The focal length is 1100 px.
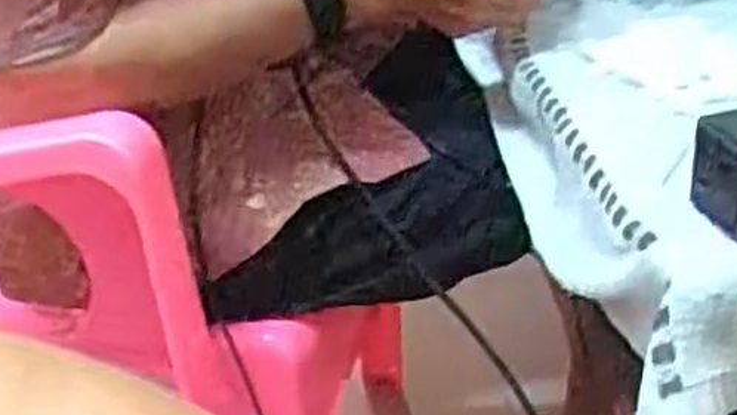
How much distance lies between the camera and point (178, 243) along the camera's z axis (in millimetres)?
767

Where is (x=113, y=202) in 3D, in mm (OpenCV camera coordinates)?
(-159, -3, 708)

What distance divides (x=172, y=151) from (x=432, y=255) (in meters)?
0.198

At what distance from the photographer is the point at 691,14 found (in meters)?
0.785

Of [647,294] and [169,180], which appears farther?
[169,180]

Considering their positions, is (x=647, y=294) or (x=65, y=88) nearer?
(x=647, y=294)

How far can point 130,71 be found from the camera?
71.3cm

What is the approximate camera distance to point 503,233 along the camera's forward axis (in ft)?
2.615

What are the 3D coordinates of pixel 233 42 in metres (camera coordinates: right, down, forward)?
(-0.087, -0.106, 0.723)

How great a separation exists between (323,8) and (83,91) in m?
0.167

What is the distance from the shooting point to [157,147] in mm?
734

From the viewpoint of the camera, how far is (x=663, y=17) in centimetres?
77.9

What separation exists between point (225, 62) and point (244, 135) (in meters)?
0.053

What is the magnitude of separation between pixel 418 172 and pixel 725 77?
23.3 cm

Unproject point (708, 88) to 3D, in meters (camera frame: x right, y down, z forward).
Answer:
(0.205, -0.072, 0.656)

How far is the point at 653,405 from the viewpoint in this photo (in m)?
0.489

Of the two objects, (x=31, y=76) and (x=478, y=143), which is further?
(x=478, y=143)

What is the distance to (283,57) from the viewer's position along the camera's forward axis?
2.418 ft

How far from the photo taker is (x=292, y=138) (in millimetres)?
767

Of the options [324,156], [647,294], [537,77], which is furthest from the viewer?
[324,156]

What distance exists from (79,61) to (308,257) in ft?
0.682

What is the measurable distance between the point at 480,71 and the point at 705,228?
375mm

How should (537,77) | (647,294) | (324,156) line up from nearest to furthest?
1. (647,294)
2. (537,77)
3. (324,156)
